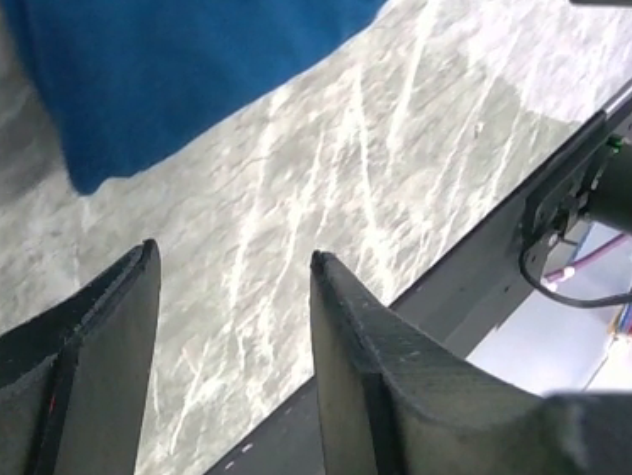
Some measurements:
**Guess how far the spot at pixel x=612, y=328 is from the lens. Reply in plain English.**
Measured from the camera, the spot at pixel x=612, y=328 is 36.6 in away.

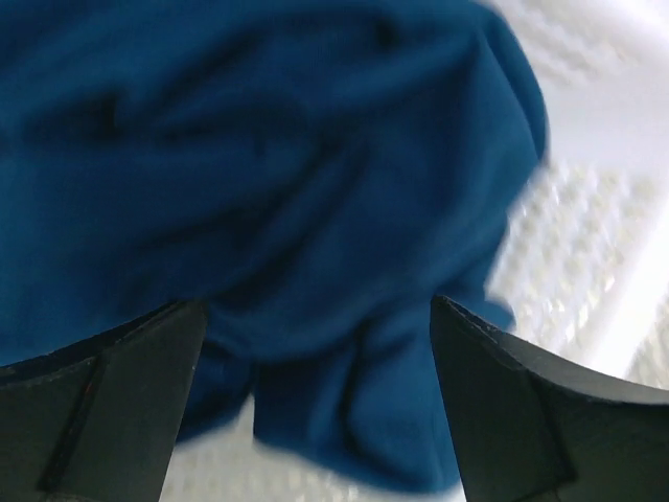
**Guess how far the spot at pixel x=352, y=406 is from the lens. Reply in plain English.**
Measured from the camera, the spot at pixel x=352, y=406 is 7.9 in away.

